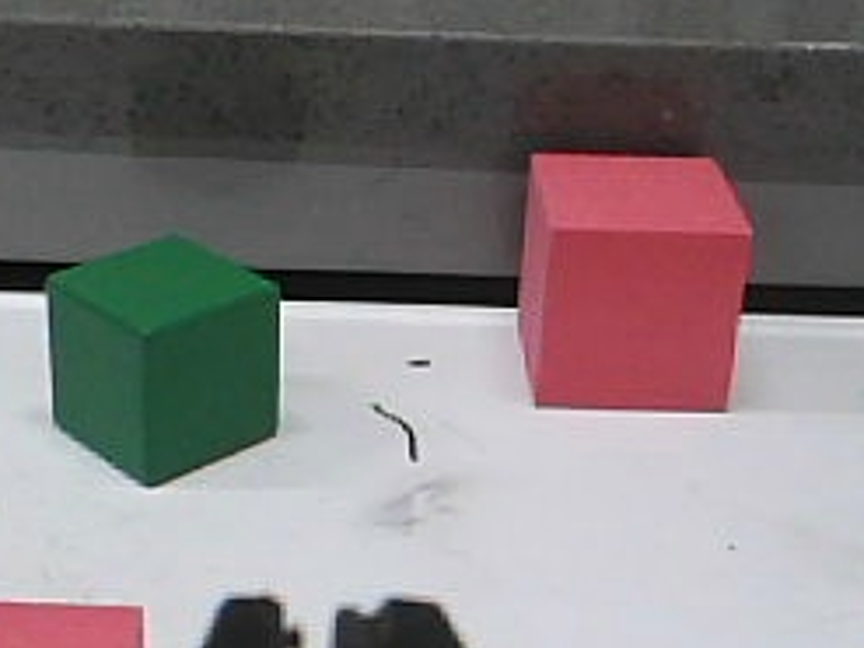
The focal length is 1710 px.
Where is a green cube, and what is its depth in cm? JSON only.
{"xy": [162, 331], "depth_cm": 45.5}
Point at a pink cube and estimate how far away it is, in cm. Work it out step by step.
Location: (638, 243)
Endpoints: (629, 409), (640, 160)
Apparent size = sqrt((640 - 629)^2 + (409 - 160)^2) = 249 px
Real size: about 7.8 cm
Depth = focal length * real size / apparent size = 1710 * 7.8 / 249 = 53.6 cm
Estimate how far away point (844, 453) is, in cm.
50.4
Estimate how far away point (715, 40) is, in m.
0.546
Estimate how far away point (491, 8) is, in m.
0.570
